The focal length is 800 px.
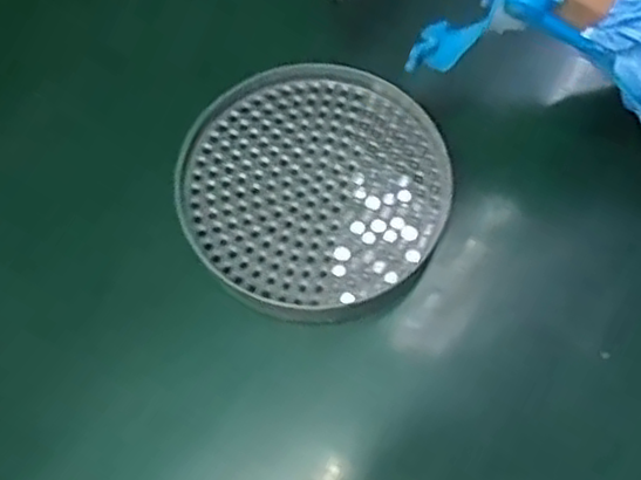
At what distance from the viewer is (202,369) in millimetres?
344

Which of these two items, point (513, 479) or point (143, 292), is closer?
point (513, 479)

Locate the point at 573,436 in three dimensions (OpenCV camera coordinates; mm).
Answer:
(100, 78, 310)

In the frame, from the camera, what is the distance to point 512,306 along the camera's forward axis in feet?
1.085

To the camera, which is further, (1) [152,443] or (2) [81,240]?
(2) [81,240]

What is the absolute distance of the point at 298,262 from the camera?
0.334 metres

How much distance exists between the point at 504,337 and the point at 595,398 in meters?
0.043

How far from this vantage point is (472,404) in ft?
1.040

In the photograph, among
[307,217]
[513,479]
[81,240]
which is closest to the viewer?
[513,479]

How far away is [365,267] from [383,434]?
6.8 cm

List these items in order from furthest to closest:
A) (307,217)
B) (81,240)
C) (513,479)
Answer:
1. (81,240)
2. (307,217)
3. (513,479)

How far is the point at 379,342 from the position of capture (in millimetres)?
324

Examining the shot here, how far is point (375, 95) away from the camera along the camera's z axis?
0.363 meters

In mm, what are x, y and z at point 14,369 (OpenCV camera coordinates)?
(-129, 55, 343)

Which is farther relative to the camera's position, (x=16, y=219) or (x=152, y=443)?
(x=16, y=219)

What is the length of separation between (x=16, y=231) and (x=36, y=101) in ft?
0.223

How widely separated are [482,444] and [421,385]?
3.3 cm

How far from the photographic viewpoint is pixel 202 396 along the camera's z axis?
13.28 inches

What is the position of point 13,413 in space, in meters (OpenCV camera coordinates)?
(-0.125, 0.071, 0.331)

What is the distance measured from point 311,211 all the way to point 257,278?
0.123ft

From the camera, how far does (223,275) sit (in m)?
0.332

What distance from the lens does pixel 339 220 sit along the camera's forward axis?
0.340 m

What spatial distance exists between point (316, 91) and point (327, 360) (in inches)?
4.84
